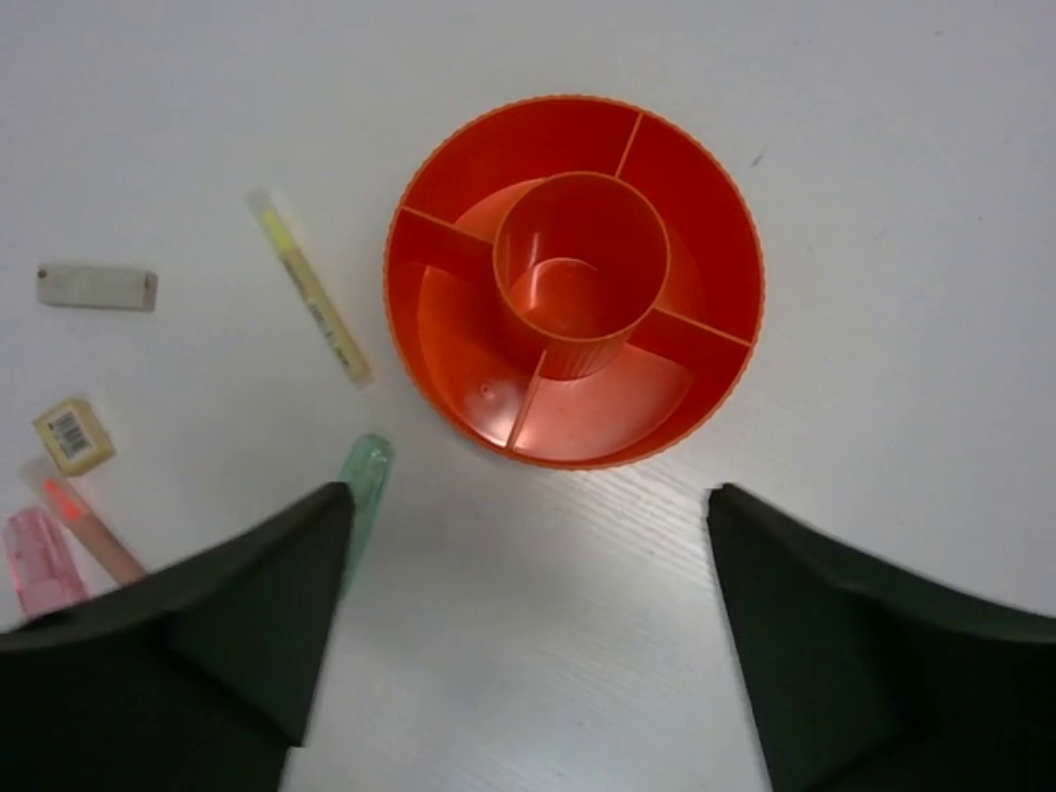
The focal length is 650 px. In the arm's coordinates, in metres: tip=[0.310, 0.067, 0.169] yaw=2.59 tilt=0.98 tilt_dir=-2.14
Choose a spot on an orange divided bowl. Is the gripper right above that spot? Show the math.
Orange divided bowl: pixel (573, 254)
Where the gripper would land: (524, 492)
Gap right in the picture: about 0.023 m
Gap up in the picture: about 0.113 m
Picture right, in the arm's axes = (cos(yaw), sin(yaw)) = (cos(2.59), sin(2.59)) = (-0.852, 0.524)
Picture up, in the arm's axes = (-sin(yaw), cos(yaw)) = (-0.524, -0.852)
Move = gap right * picture right + gap up * picture up = 0.023 * (-0.852, 0.524) + 0.113 * (-0.524, -0.852) = (-0.079, -0.084) m
Goal = tip + move = (0.310, 0.067) + (-0.079, -0.084) = (0.231, -0.017) m
Distance to move = sqrt((-0.079)^2 + (-0.084)^2) = 0.115 m
Lined up (within 0.02 m)? 0.115 >= 0.02, so no
